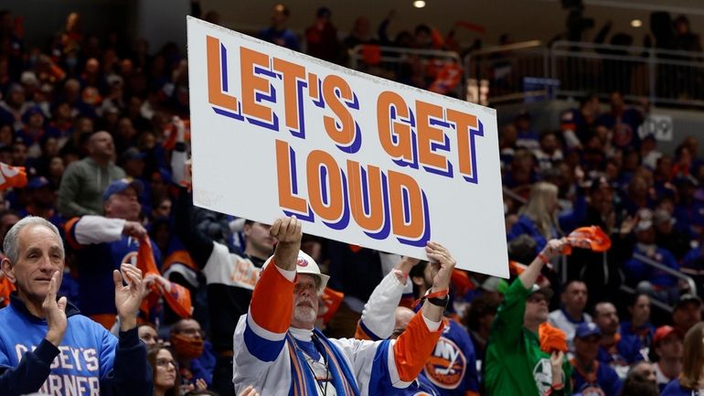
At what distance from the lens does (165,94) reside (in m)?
14.6

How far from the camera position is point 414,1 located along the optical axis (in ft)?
68.1

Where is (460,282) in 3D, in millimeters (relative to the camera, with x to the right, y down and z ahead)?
(691, 537, 9133)

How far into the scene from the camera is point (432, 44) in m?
18.4

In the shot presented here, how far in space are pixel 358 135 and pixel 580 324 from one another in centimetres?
529

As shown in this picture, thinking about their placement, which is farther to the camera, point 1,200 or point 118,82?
point 118,82

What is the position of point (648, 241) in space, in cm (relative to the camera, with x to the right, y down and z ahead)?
(287, 43, 1387)

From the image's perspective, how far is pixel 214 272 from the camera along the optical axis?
780cm

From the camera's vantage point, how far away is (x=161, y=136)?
1281 centimetres

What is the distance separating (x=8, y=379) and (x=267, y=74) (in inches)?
57.1

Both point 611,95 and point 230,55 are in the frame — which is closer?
point 230,55

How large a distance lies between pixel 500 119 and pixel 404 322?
11.9 m

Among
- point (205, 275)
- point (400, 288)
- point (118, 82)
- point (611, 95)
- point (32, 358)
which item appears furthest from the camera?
point (611, 95)

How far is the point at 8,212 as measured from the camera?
28.6ft

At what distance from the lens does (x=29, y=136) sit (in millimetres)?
12414

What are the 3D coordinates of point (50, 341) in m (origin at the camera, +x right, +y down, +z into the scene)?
(-0.93, 0.44, 4.40)

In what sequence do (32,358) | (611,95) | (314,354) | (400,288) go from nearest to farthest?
1. (32,358)
2. (314,354)
3. (400,288)
4. (611,95)

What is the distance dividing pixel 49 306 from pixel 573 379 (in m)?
5.51

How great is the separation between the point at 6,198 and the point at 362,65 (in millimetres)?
7571

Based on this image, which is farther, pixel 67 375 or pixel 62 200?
pixel 62 200

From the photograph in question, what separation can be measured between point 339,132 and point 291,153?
0.30m

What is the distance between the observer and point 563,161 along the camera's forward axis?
15438 millimetres

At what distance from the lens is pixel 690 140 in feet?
58.7
